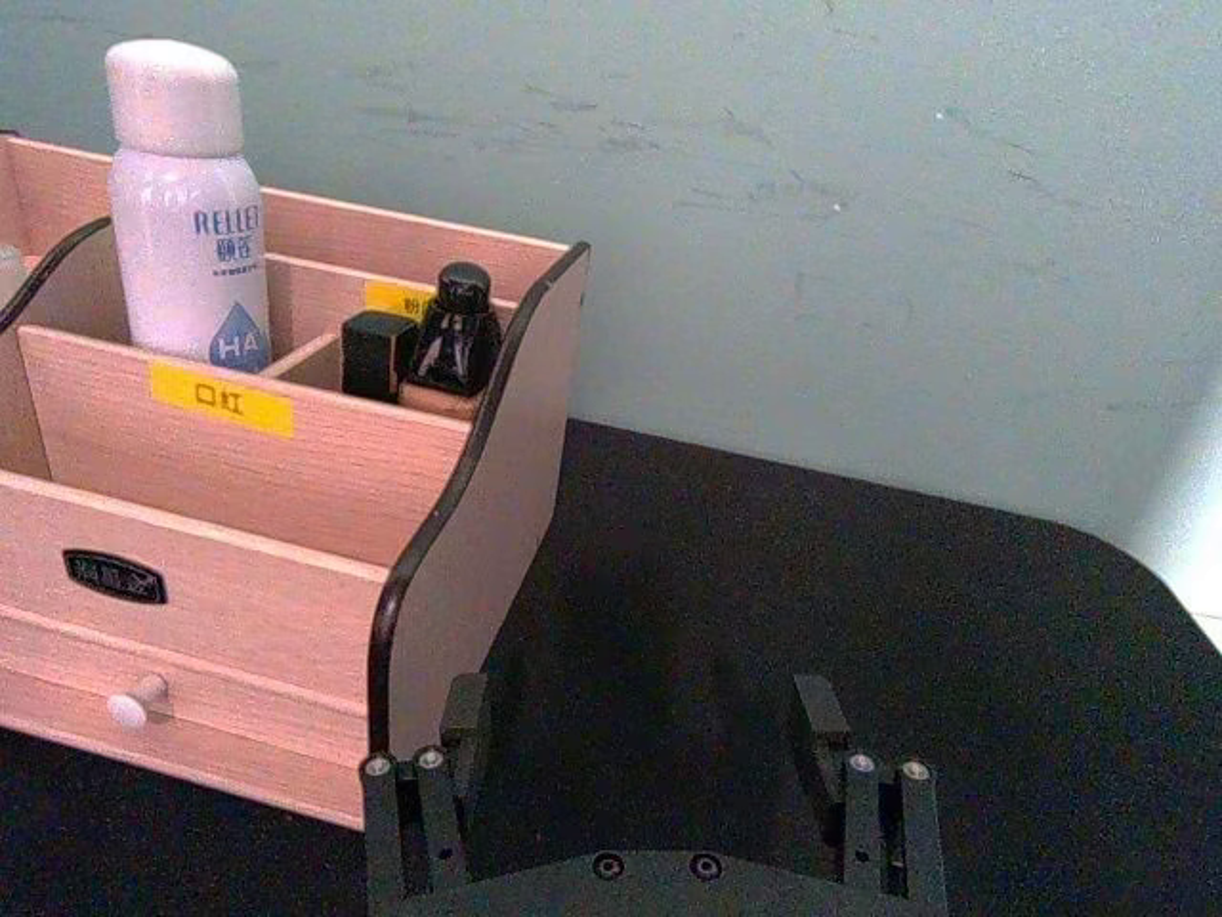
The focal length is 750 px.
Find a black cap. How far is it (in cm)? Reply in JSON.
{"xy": [377, 354], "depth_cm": 24.2}
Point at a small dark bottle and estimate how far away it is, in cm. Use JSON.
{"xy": [453, 342], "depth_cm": 24.1}
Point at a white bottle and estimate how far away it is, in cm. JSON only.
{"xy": [186, 213], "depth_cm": 22.9}
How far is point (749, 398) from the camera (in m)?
0.461
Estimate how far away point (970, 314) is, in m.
0.416
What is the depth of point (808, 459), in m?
0.473
